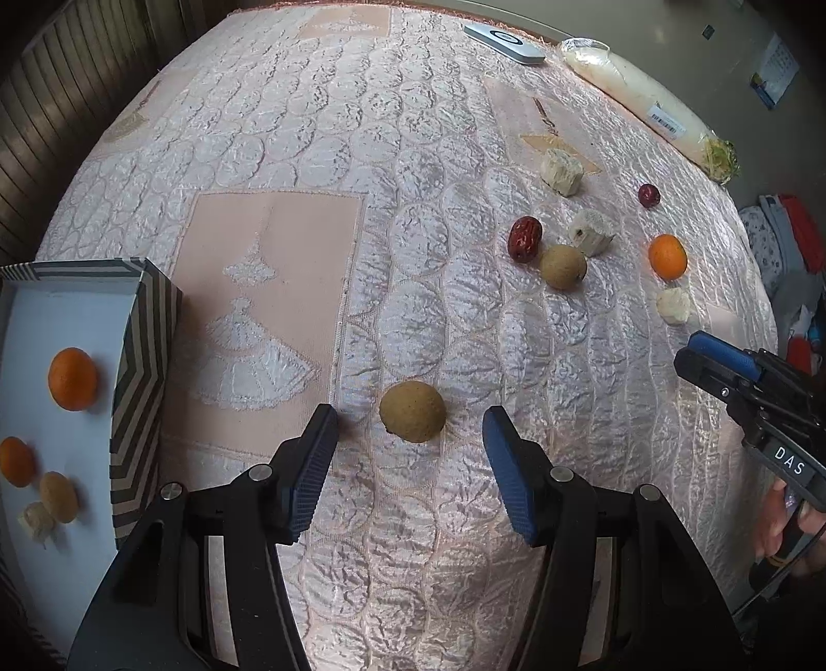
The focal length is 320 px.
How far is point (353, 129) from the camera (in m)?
0.172
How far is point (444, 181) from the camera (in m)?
0.169
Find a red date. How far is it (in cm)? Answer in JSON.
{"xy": [525, 239], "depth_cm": 14.6}
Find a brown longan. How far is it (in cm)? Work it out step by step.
Pixel: (412, 411)
Edges: (383, 395), (444, 426)
Span in pixels = √((444 − 383)² + (426 − 395)²) = 68 px
Physical span ≈ 2.6 cm
Distance = focal length × physical span / span in pixels = 320 × 2.6 / 68 = 12.2 cm
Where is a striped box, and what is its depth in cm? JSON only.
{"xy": [140, 356], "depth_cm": 9.4}
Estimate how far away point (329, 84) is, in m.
0.186
